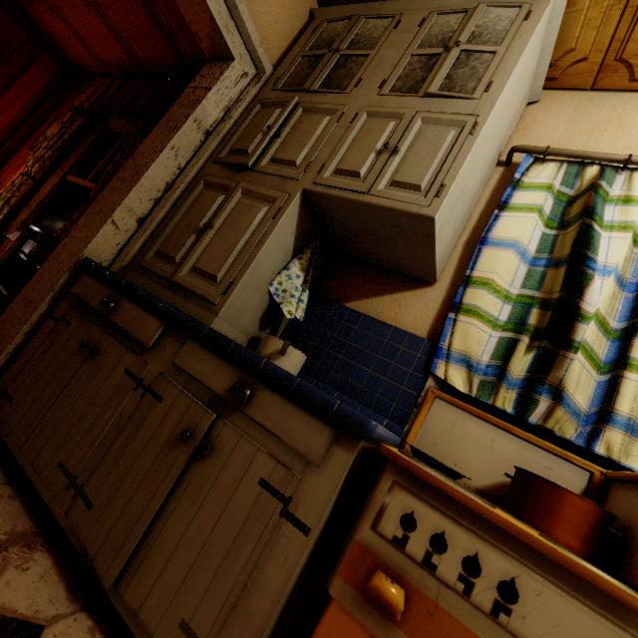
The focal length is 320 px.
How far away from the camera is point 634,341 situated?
1.17 meters

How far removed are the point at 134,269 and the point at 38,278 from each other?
0.42 meters

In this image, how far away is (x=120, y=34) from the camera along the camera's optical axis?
3273mm

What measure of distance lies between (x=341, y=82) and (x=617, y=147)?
1.40 metres

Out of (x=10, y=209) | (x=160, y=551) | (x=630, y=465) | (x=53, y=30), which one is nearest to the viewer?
(x=160, y=551)

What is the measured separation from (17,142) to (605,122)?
20.0 feet

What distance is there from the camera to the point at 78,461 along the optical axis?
1043 mm

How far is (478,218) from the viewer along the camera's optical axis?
5.42ft

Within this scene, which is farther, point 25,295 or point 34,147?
point 34,147

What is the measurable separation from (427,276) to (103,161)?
350cm

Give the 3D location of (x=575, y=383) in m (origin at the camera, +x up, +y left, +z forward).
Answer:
(-0.23, -0.93, 1.16)

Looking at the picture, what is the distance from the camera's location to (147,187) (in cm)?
160

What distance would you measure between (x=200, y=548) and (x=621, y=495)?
4.02 ft

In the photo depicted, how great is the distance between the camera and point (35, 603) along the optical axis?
807 millimetres

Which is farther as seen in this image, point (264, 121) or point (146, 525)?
point (264, 121)

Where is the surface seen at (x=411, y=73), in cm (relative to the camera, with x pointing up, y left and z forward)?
(117, -44, 151)

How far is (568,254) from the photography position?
1.35m

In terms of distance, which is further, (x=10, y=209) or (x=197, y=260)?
(x=10, y=209)

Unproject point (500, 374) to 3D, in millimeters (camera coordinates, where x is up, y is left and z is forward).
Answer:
(-221, -726, 1272)

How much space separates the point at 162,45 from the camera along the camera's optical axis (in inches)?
122

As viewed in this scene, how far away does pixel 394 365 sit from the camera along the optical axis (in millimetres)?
1467

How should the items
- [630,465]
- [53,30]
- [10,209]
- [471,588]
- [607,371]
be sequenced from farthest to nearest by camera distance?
1. [53,30]
2. [10,209]
3. [607,371]
4. [630,465]
5. [471,588]

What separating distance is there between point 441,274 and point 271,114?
47.9 inches
